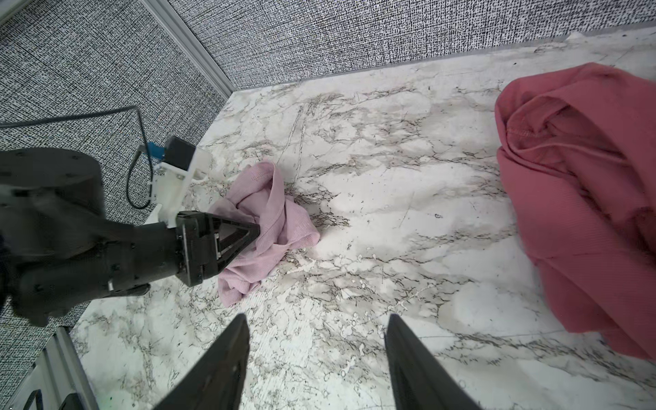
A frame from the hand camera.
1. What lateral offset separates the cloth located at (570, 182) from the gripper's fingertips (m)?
right by 0.210 m
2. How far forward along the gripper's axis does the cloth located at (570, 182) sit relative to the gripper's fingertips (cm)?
around 11.0 cm
